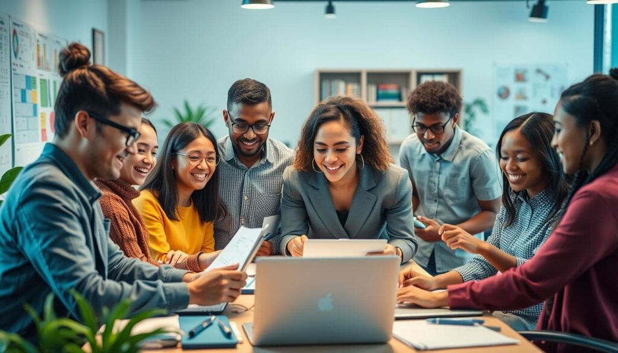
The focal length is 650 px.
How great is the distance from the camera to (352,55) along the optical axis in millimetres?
7168

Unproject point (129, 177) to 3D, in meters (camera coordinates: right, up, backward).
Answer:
(-0.67, 0.00, -2.40)

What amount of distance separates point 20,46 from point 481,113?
4.97 metres

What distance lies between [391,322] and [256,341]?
365 millimetres

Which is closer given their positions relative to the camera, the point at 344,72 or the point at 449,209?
the point at 449,209

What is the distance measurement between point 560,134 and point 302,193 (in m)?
1.16

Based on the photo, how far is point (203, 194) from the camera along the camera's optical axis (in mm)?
2746

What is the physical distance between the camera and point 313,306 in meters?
1.68

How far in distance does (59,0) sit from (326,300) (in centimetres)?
409

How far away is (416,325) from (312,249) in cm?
42

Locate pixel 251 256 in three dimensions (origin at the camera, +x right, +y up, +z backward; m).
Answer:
(-0.17, -0.24, -1.91)

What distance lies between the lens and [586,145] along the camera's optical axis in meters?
1.80

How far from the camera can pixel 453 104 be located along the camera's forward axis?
325cm

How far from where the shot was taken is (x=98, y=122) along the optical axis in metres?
1.68

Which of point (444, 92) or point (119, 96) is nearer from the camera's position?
point (119, 96)

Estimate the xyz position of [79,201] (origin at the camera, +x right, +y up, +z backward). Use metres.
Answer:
(-0.59, -0.06, -1.65)

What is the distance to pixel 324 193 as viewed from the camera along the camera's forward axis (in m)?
2.69

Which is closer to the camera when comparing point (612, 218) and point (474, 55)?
point (612, 218)

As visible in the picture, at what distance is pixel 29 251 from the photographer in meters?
1.57

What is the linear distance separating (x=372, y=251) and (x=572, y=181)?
30.7 inches

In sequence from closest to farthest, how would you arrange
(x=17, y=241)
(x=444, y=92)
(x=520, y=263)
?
(x=17, y=241)
(x=520, y=263)
(x=444, y=92)

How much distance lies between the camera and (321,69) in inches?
276

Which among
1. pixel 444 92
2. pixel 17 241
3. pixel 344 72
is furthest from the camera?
pixel 344 72
